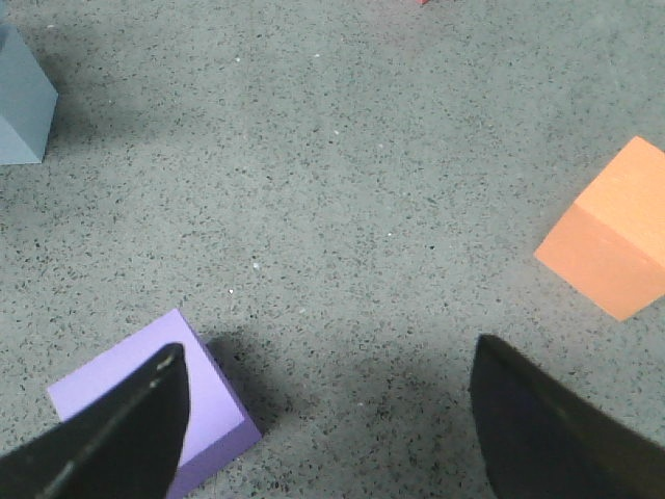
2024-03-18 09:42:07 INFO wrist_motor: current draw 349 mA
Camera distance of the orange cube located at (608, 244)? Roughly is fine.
26 cm
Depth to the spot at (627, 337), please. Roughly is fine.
29 cm
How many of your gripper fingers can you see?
Two fingers.
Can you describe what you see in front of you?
I see a grey, speckled surface with a few plain coloured blocks spread out on it. A purple block is at the lower left, an orange one is at the right edge, and a blue-grey one is partly in view at the upper left, with a sliver of something red at the top edge. Two dark, blurry gripper fingers show at the bottom.
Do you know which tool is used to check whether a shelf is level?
A spirit level.
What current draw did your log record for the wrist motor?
349 mA
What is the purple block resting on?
It is resting on a grey, speckled surface.
